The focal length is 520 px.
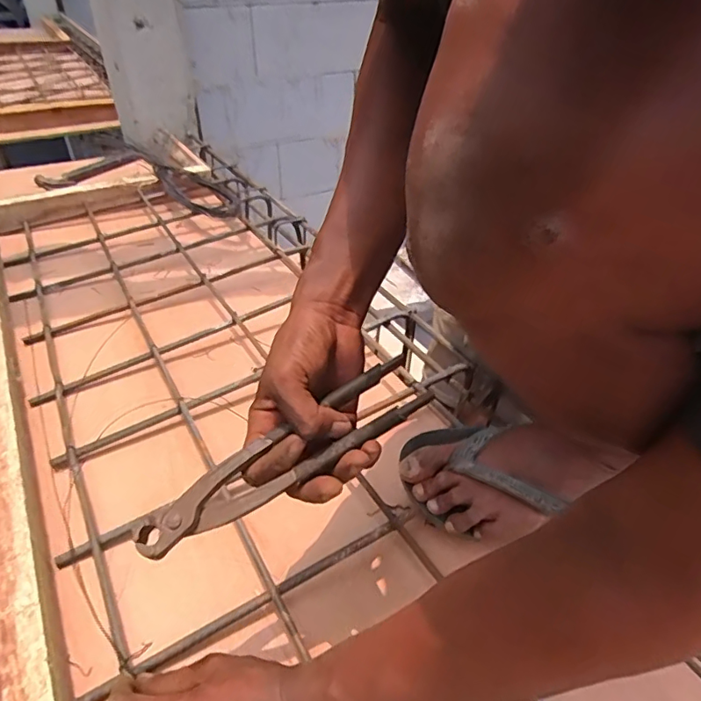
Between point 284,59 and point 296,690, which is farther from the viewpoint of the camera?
point 284,59

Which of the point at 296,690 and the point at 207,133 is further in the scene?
the point at 207,133

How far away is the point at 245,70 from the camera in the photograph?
5.744 ft

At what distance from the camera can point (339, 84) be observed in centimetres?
207.5

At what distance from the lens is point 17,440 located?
55.4 centimetres

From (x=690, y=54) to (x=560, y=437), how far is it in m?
0.414

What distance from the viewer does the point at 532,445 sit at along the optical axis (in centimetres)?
49.9

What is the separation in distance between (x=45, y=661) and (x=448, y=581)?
30.7 centimetres

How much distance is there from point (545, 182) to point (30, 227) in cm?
118.7

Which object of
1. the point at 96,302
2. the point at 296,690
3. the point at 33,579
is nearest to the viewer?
the point at 296,690

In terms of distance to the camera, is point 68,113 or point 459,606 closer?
point 459,606

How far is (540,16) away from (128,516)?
565 mm

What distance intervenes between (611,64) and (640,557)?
0.621 feet

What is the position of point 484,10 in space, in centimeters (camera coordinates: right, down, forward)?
(3.9, -9.9, 15.3)

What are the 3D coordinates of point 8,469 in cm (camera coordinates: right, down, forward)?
(-34.5, 12.0, 52.6)

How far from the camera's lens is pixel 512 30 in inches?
5.72

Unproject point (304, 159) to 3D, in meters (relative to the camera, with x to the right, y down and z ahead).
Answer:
(-0.187, -0.777, 2.119)

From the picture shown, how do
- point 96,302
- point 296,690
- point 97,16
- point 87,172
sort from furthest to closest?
point 97,16
point 87,172
point 96,302
point 296,690

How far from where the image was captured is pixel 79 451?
59.7 centimetres

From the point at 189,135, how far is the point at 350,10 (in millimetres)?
877

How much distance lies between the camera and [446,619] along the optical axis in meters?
0.299

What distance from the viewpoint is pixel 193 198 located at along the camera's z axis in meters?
1.204

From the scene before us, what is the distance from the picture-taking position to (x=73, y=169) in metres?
1.335
